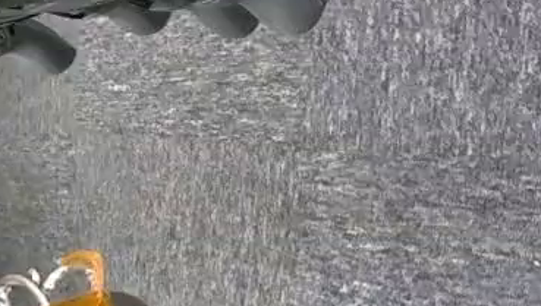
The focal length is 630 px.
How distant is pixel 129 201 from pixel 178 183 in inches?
3.76

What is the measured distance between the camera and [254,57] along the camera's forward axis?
2.262ft

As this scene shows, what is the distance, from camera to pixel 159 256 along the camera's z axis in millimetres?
773

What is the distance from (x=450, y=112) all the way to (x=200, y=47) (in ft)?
1.015

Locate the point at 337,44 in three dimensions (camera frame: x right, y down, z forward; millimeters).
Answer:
(60, -102, 625)

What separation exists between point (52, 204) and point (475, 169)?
63.3cm

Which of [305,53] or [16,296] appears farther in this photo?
[16,296]

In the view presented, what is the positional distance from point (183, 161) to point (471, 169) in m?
0.337

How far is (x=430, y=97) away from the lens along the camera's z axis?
56.6cm

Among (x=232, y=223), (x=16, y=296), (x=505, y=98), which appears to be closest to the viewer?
(x=505, y=98)

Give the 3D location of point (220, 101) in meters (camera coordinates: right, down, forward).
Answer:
(-0.059, -0.058, 0.718)

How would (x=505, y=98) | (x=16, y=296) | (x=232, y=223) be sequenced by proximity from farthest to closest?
(x=16, y=296) > (x=232, y=223) > (x=505, y=98)

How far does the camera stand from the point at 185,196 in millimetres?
747

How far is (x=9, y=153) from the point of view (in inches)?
40.01

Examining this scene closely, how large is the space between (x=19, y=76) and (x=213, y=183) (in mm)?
480

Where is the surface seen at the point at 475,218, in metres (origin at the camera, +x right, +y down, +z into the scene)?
(0.160, 0.054, 0.537)

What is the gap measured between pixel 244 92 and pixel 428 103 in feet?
0.681

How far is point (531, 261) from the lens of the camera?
20.06 inches

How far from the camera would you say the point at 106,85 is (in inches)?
33.58

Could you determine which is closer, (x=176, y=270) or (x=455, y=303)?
(x=455, y=303)

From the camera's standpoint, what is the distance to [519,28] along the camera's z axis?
1.722 ft

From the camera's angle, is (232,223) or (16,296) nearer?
(232,223)

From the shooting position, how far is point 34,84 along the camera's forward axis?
970 millimetres
